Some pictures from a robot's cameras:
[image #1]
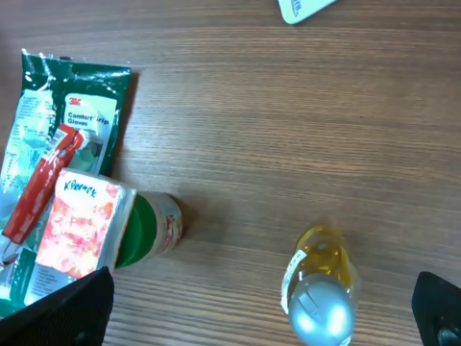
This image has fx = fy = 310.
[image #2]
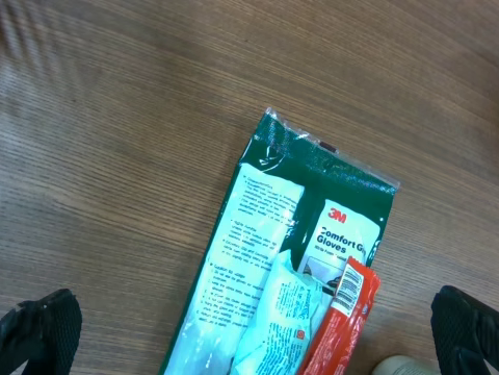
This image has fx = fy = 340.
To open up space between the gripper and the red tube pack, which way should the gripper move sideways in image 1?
right

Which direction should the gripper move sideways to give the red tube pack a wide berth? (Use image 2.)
left

